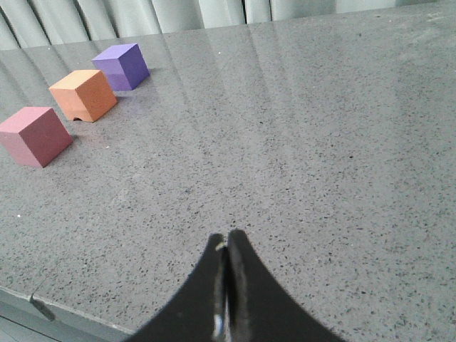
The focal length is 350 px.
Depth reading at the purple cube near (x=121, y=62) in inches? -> 22.6
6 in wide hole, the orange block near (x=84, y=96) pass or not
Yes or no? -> yes
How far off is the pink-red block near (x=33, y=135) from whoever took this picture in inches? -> 17.8
